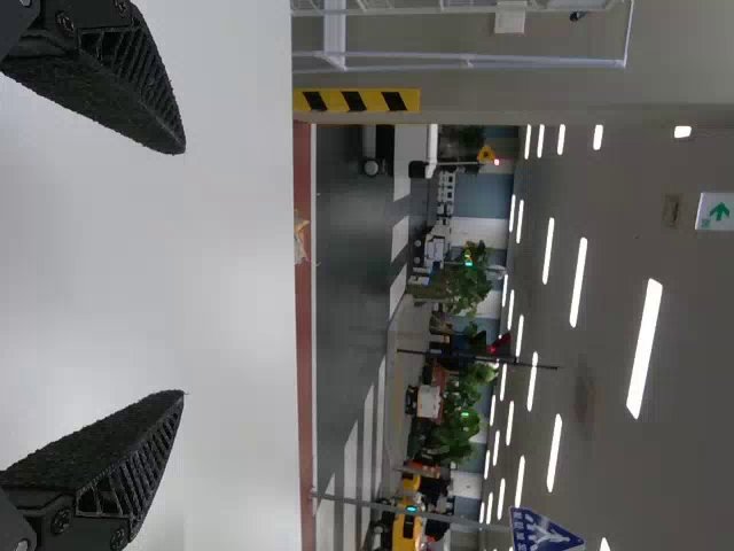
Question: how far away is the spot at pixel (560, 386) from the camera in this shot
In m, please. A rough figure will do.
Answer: About 6.81 meters.

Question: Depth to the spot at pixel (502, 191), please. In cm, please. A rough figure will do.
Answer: About 1217 centimeters.

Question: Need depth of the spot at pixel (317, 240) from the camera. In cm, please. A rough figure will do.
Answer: About 335 centimeters.

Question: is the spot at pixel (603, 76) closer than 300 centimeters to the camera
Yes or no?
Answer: Yes.

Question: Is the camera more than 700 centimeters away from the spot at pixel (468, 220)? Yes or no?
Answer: Yes.

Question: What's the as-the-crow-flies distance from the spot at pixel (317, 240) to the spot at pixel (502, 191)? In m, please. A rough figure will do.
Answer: About 9.90 meters.

